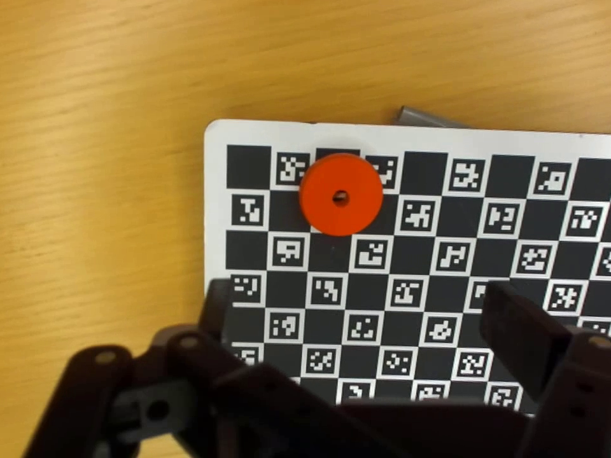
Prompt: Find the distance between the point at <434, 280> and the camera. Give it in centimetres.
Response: 23.5 centimetres

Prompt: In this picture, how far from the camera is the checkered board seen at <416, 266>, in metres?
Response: 0.232 metres

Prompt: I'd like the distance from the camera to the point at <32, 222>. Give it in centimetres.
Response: 22.6 centimetres

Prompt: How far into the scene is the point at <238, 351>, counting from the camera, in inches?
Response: 9.4 inches

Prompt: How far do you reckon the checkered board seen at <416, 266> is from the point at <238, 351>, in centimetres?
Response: 9.9 centimetres

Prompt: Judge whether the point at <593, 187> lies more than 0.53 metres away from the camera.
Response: No

